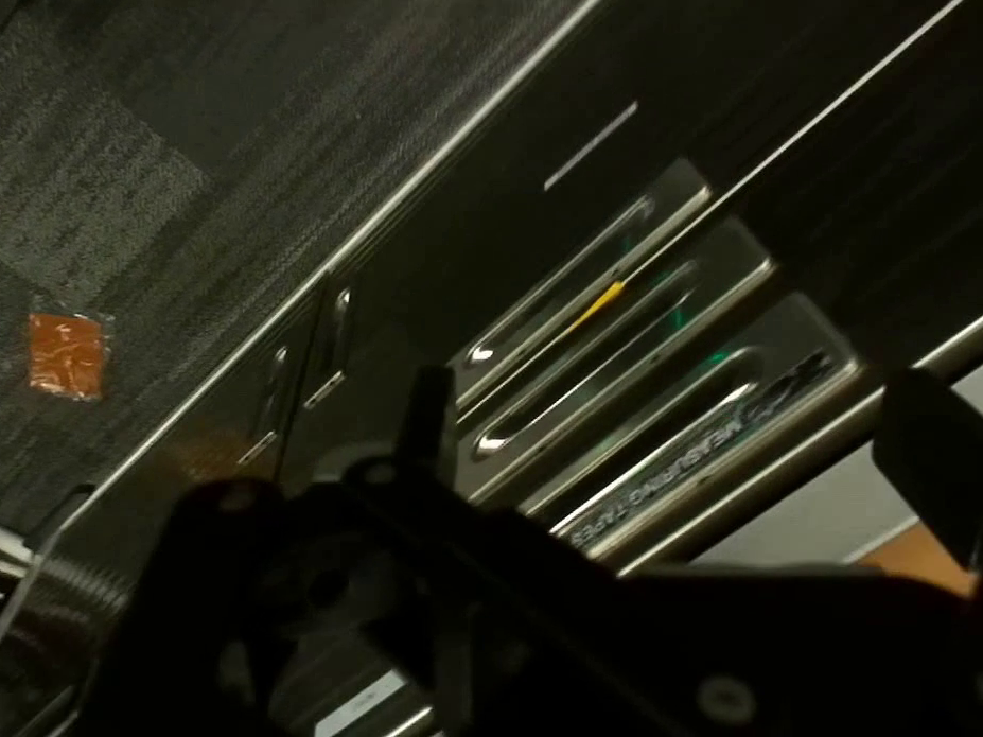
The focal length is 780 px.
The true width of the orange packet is 0.1 m.
